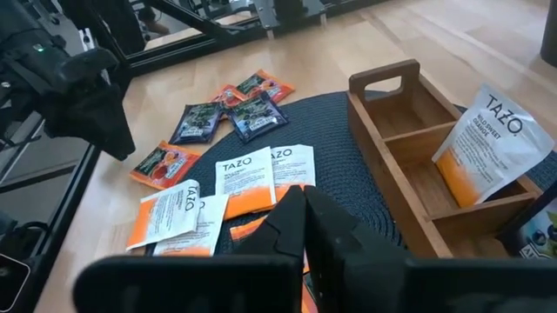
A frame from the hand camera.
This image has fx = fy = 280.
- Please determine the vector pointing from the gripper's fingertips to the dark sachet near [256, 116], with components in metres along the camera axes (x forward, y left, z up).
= (0.265, 0.041, 0.071)
